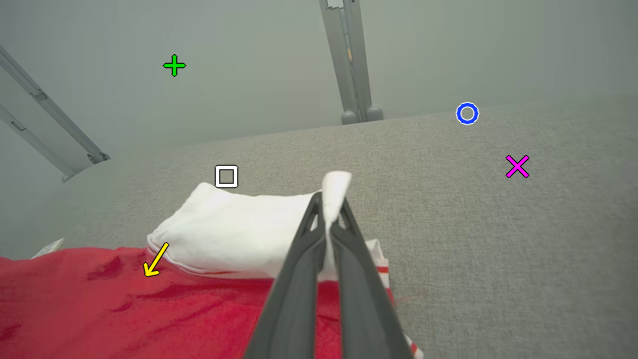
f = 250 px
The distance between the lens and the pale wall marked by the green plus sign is 25.1 inches.
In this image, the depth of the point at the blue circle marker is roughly 12.2 inches.
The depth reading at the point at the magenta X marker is 8.6 inches.
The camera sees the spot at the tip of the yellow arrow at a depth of 8.2 inches.
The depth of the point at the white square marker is 12.5 inches.
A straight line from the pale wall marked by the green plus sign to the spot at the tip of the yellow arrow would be 24.3 inches long.
